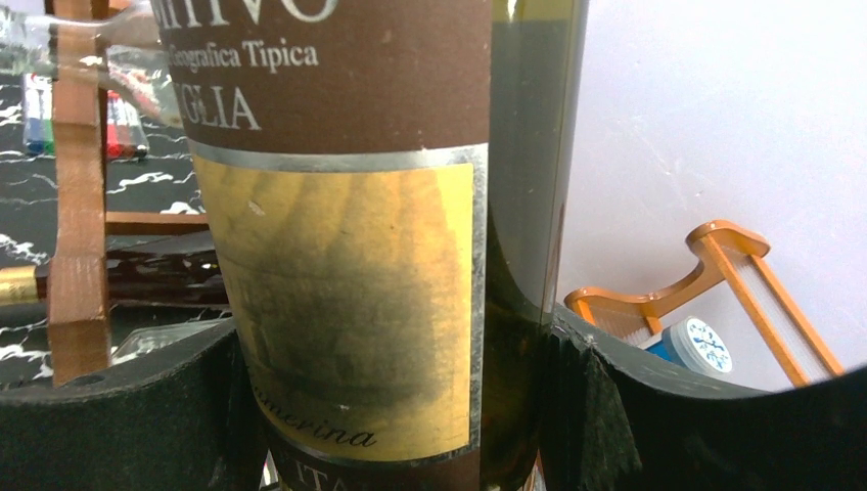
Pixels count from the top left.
1. Which side should I shove the wine rack located at [80, 326] from, right or left, so it slides out of the frame across the more distant side edge?
A. right B. left
B
2. Drag the wine rack located at [80, 326] horizontally toward the nearest side edge of the frame. Which of its sides is at the front, right or left?
A. left B. right
A
